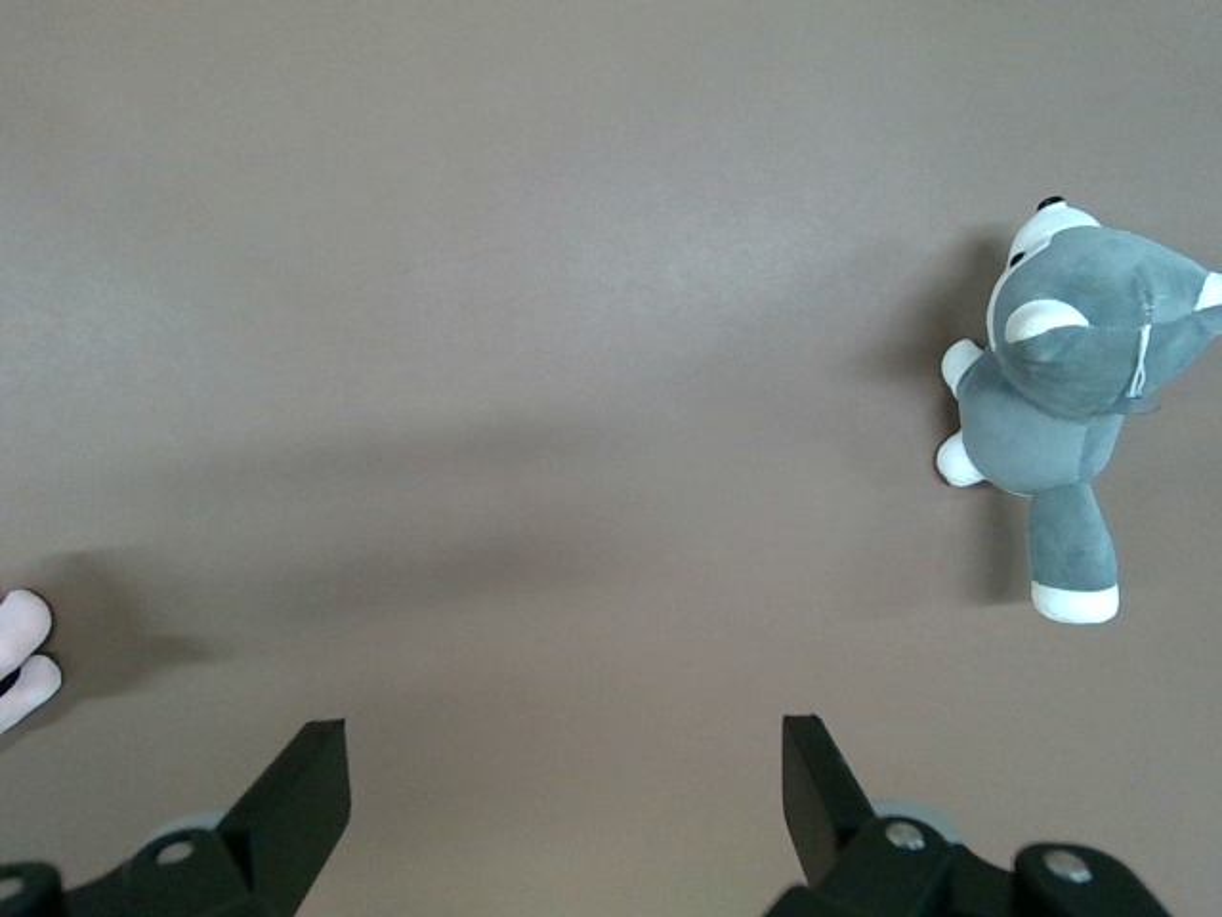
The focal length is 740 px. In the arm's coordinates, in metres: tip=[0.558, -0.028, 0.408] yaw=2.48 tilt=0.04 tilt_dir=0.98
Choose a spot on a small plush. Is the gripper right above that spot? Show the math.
Small plush: pixel (1100, 314)
Where the gripper would land: (594, 458)
Offset right in the image ≈ 0.282 m
Offset up in the image ≈ 0.098 m
Image right, in the arm's axes = (cos(yaw), sin(yaw)) = (cos(2.48), sin(2.48)) = (-0.789, 0.614)
Image up, in the arm's axes = (-sin(yaw), cos(yaw)) = (-0.614, -0.789)
Move = offset right × image right + offset up × image up = 0.282 × (-0.789, 0.614) + 0.098 × (-0.614, -0.789) = (-0.283, 0.096) m
Target = tip + move = (0.558, -0.028) + (-0.283, 0.096) = (0.275, 0.068) m
Distance to move = √((-0.283)² + 0.096²) = 0.299 m
Lined up (within 0.02 m)? 0.299 ≥ 0.02, so no
